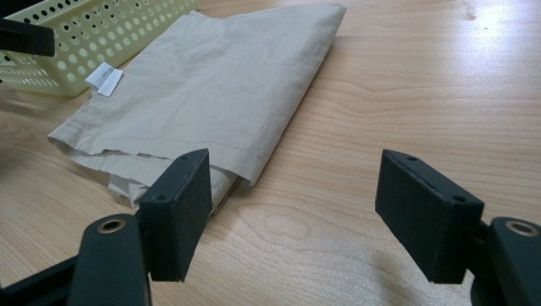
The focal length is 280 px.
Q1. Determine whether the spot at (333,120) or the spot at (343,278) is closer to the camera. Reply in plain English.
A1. Of the two, the spot at (333,120) and the spot at (343,278), the one nearest the camera is the spot at (343,278).

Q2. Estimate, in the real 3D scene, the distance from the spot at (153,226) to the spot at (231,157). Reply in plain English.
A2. The distance from the spot at (153,226) to the spot at (231,157) is 9.3 centimeters.

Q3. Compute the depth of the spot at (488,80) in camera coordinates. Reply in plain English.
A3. From the lens, the spot at (488,80) is about 17.8 centimeters away.

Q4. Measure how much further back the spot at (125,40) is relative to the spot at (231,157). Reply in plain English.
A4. Relative to the spot at (231,157), the spot at (125,40) is further back by 22.0 centimeters.

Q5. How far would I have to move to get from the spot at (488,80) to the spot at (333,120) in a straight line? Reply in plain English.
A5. The spot at (488,80) and the spot at (333,120) sit about 10.2 centimeters from each other.

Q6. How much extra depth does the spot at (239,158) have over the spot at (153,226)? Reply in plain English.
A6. The additional distance from the camera to the spot at (239,158), beyond the spot at (153,226), is 9.1 centimeters.

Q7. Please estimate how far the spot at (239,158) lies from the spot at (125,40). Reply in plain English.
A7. Taking depth into account, the spot at (239,158) and the spot at (125,40) are 32.7 centimeters apart.

